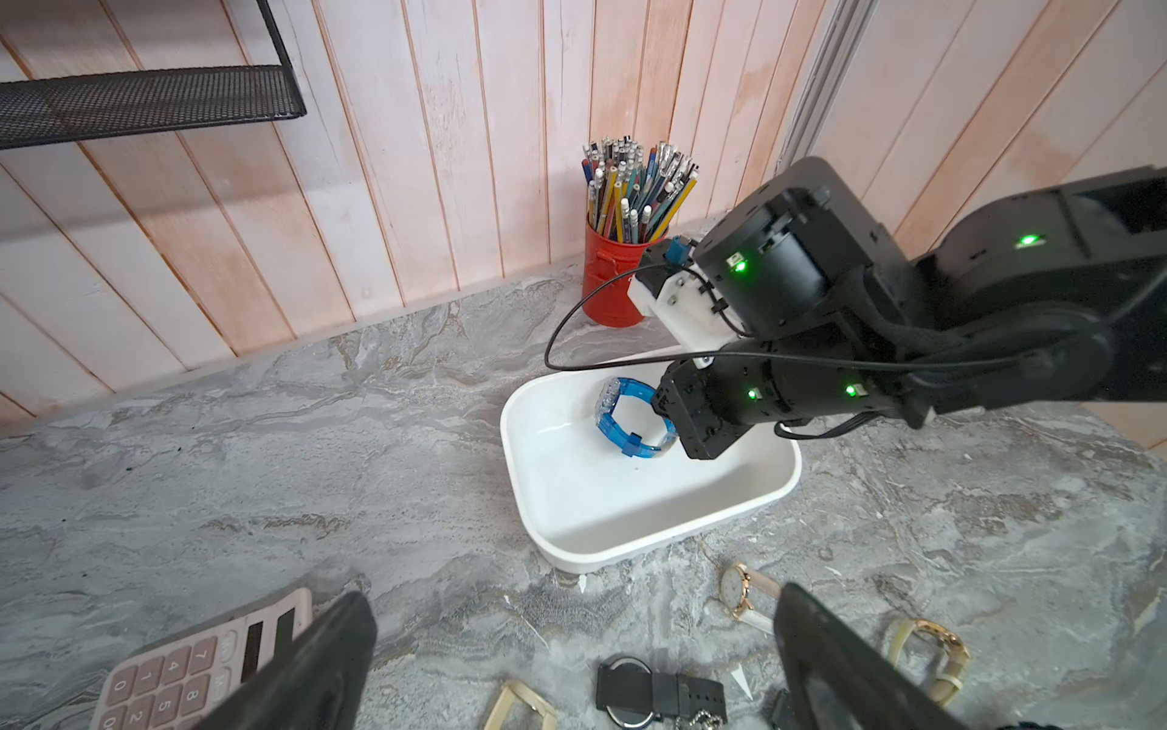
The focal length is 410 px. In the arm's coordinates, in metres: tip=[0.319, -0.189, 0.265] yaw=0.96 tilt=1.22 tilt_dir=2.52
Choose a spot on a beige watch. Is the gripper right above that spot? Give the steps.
Beige watch: at (751, 591)
Going straight down, the gripper lands at: (561, 719)
Offset right in the picture ~ 0.153 m
Offset up in the picture ~ 0.076 m
Picture right, in the arm's axes = (cos(yaw), sin(yaw)) = (cos(0.96), sin(0.96)) = (0.574, 0.819)
Picture up, in the arm's axes = (-sin(yaw), cos(yaw)) = (-0.819, 0.574)
Move = offset right * picture right + offset up * picture up = 0.153 * (0.574, 0.819) + 0.076 * (-0.819, 0.574) = (0.026, 0.169) m
Target = tip + move = (0.319, -0.189) + (0.026, 0.169) = (0.345, -0.020) m
Distance to move = sqrt(0.026**2 + 0.169**2) = 0.171 m
Lined up (within 0.02 m)? 0.171 >= 0.02, so no
